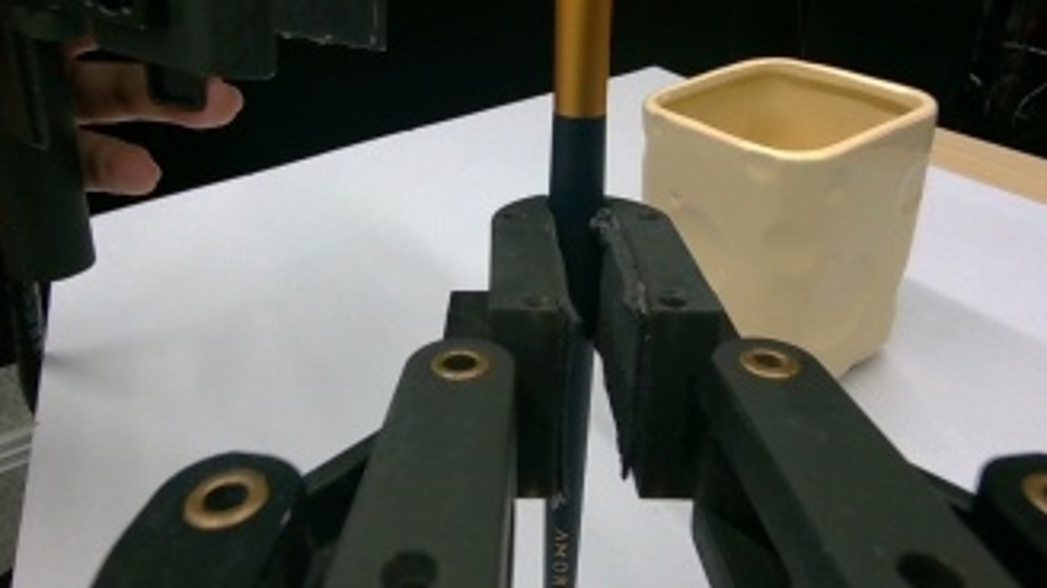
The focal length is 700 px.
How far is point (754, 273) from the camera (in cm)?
23.4
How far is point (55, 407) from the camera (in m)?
0.31
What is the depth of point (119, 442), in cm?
28.2
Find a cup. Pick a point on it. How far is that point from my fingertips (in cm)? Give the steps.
Where the fingertips would meet: at (570, 253), depth ≈ 11.2 cm
Cup: at (815, 119), depth ≈ 28.2 cm
Ahead = object depth − fingertip depth = 28.2 − 11.2 = 17.0 cm
Right of the fingertips ≈ 11.3 cm
Down from the fingertips ≈ -4.5 cm
Total distance = √(ahead² + right² + down²) = √(17.0² + 11.3² + (-4.5)²) = 20.9 cm
